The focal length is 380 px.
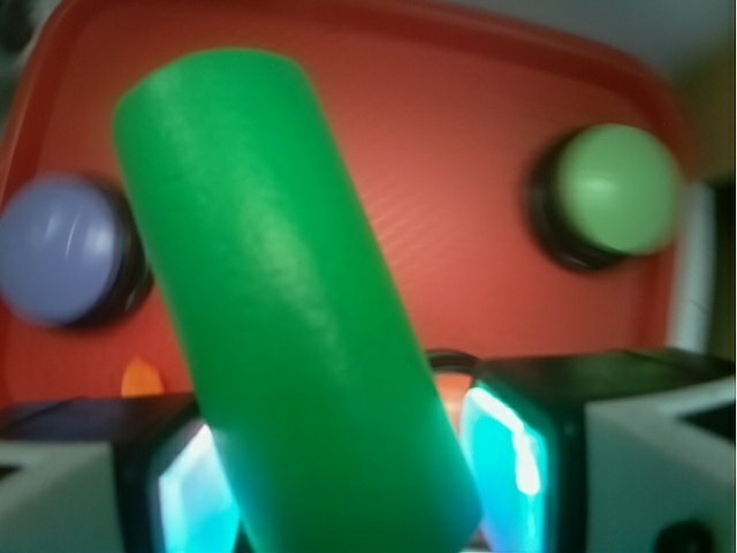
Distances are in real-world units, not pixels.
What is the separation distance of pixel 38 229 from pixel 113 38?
14.4cm

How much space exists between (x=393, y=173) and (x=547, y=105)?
0.120 m

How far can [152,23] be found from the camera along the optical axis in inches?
9.42

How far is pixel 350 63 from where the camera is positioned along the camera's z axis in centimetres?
24.6

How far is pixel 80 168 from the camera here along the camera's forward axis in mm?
231

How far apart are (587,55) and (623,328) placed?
18.6 centimetres

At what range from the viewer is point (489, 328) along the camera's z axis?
0.783ft

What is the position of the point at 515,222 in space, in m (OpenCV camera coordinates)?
(0.107, -0.038, 0.244)

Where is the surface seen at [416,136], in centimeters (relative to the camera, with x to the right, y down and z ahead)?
(4.3, -9.5, 24.6)

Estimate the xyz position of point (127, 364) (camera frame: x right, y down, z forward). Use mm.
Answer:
(-135, 50, 225)

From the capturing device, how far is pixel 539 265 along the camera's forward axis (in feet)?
0.796

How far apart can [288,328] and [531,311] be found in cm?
22.0

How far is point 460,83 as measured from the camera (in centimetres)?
24.9

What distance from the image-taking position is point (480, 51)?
248 millimetres

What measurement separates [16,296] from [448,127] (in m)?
0.275

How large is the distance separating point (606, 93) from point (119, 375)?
376mm

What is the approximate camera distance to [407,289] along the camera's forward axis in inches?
9.35

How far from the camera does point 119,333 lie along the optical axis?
22.6cm
